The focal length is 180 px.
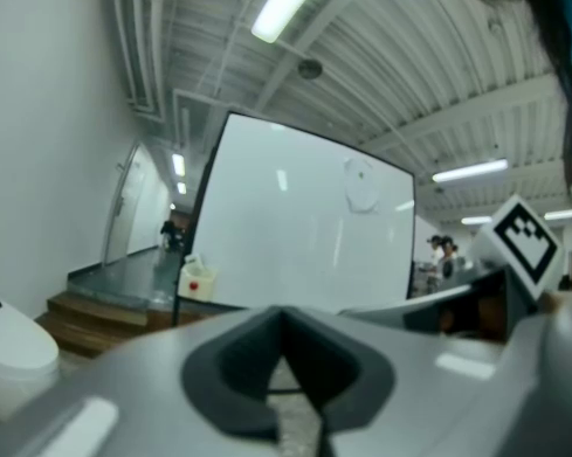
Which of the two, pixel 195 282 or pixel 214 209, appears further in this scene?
pixel 214 209

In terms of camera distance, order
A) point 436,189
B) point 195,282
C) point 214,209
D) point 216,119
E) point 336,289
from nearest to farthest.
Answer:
point 195,282
point 214,209
point 336,289
point 216,119
point 436,189

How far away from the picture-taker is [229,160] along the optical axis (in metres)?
0.754

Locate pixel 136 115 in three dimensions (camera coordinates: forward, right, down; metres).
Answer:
(1.769, -2.160, -1.627)

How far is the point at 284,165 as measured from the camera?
816 millimetres

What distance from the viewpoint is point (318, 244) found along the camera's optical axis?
0.827m

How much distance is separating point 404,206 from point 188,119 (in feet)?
9.128

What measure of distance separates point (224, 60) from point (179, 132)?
63.77 inches

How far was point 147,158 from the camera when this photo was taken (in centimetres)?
277.1

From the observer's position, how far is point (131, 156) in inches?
83.42

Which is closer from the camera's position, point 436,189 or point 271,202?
point 271,202

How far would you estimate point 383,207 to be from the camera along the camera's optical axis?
944 millimetres

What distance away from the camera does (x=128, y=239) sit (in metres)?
2.724

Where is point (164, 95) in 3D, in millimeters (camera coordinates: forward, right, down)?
(1550, -1485, -1629)

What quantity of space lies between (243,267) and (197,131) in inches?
107.32

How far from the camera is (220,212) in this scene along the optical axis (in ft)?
2.393

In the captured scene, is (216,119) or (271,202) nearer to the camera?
(271,202)

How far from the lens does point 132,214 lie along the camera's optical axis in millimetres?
2754

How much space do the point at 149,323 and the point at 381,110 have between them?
3.472 meters

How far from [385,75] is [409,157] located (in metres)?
1.487

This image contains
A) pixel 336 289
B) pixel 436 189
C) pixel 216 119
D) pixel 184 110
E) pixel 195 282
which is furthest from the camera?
pixel 436 189

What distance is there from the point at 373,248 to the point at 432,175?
287.0 cm

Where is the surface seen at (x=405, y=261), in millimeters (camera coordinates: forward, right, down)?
(962, 728, 206)
